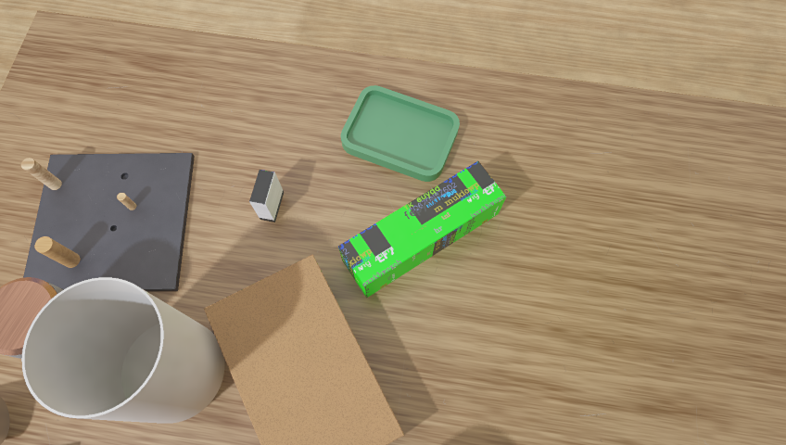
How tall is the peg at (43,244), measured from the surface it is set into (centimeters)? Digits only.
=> 5.3
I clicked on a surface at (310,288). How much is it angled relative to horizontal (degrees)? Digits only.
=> 0
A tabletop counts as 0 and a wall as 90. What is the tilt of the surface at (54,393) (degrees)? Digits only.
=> 90
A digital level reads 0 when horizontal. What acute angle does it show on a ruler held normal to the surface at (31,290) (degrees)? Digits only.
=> 90
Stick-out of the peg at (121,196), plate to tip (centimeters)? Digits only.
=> 2.8
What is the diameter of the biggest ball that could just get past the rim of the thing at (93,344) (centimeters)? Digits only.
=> 9.9
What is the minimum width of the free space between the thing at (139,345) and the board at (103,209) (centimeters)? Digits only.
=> 3.1
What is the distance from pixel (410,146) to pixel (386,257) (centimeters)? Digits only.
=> 15.6
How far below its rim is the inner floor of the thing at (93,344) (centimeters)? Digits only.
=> 15.9
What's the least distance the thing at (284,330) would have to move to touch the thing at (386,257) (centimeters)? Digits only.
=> 2.6
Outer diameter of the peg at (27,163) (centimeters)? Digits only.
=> 1.4
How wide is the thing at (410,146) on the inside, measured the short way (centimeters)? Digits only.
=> 7.6
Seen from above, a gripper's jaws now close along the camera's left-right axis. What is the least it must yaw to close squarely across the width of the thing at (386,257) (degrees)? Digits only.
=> 57
